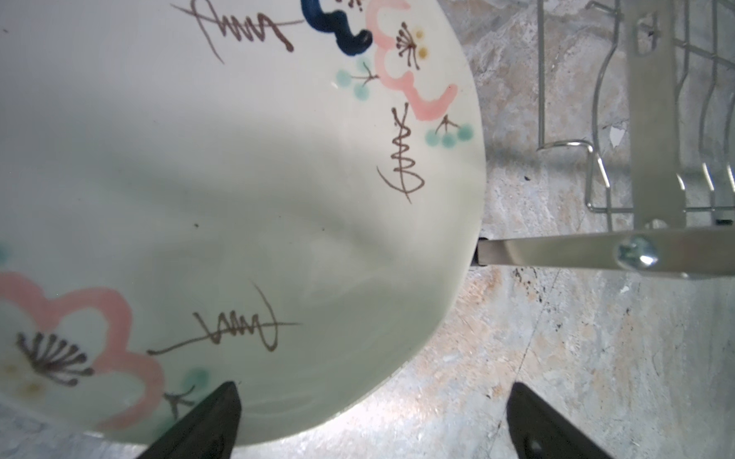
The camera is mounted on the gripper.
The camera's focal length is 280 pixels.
Q1. For my depth test, please say which of the surface at column 417, row 402 and the surface at column 325, row 330 is the farther object.
a) the surface at column 325, row 330 b) the surface at column 417, row 402
A1. b

Q2. If I'm looking through this camera, how far away is the surface at column 152, row 84?
a) 10 cm b) 18 cm c) 32 cm
A2. a

Q3. how far away is the surface at column 481, row 40 from the camera in this shot
a) 8 cm b) 17 cm c) 35 cm
A3. b

Q4. Camera-wise, the surface at column 111, row 333 or the surface at column 508, row 336, which is closer?
a) the surface at column 111, row 333 b) the surface at column 508, row 336
A4. a

Q5. How far back from the lens is the surface at column 699, row 267?
a) 7 cm b) 5 cm
A5. a

Q6. Could you work out the distance between the surface at column 699, row 267 and the surface at column 152, row 84?
a) 9 cm b) 17 cm c) 4 cm
A6. b

